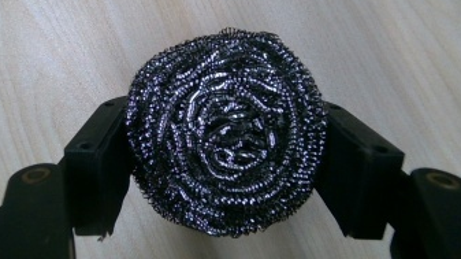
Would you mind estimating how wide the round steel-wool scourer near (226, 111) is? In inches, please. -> 1.8
